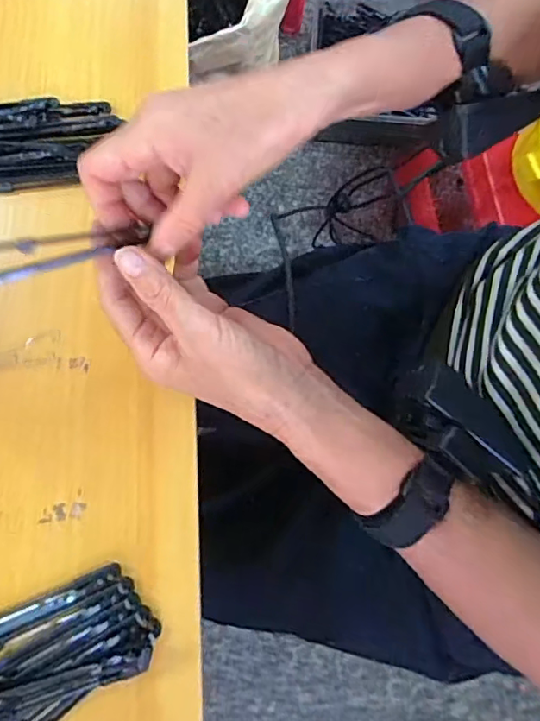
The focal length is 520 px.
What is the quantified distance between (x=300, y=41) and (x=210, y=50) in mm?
542

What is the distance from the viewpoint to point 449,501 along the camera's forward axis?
1.045 ft

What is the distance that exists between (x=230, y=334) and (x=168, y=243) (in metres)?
0.059

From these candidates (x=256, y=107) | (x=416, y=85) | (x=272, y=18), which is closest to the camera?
(x=256, y=107)

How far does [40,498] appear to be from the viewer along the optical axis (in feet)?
1.155

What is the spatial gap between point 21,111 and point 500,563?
413mm

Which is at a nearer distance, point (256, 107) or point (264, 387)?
point (256, 107)

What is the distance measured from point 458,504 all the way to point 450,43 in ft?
0.834

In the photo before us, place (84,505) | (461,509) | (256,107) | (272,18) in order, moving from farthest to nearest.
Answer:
(272,18), (84,505), (461,509), (256,107)

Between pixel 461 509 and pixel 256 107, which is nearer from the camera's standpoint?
pixel 256 107

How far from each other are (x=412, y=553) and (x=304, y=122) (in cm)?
23.7

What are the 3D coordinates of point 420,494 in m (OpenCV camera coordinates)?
(0.076, 0.062, 0.311)

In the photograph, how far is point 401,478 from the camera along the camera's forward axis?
307mm

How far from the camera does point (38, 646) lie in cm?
34.5

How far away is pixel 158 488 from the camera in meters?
0.355

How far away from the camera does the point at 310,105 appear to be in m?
0.229

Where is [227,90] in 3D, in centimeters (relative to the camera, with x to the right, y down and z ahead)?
(-2.1, -13.3, 22.9)

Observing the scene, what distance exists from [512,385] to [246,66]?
0.416m

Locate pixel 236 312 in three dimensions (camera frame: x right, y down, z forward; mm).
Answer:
(-23, -35, 323)

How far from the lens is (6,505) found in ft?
1.147

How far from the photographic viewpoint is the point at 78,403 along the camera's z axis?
353 millimetres

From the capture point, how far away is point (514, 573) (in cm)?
32.4

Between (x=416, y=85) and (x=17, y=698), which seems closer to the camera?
(x=416, y=85)
